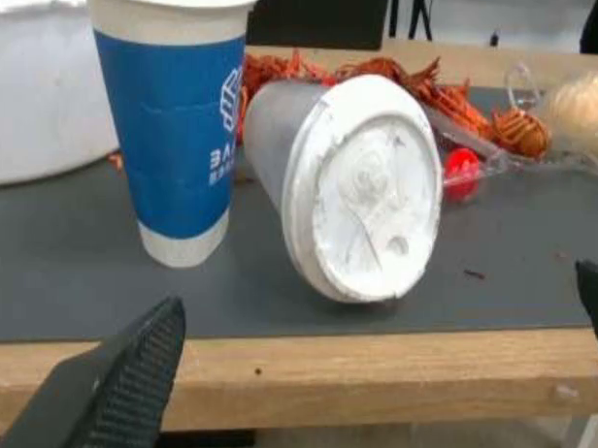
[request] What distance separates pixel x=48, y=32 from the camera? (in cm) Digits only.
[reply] 30
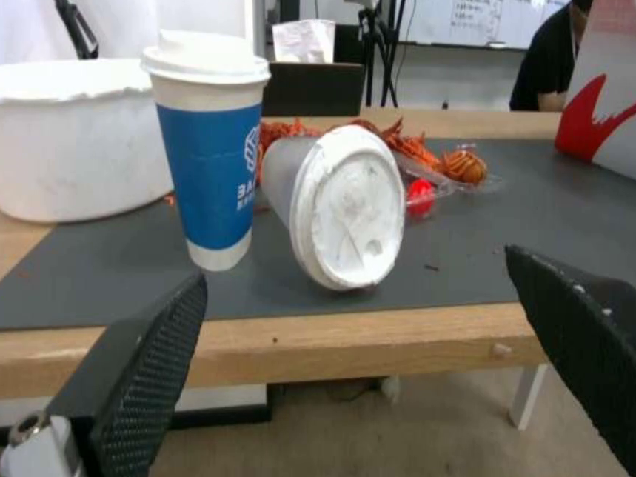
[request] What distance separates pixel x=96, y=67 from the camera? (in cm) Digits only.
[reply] 45
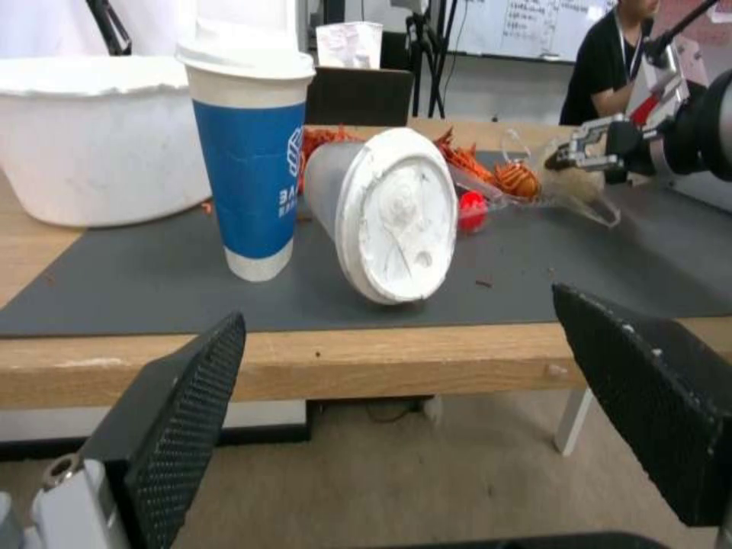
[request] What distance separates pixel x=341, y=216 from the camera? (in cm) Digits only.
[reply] 21
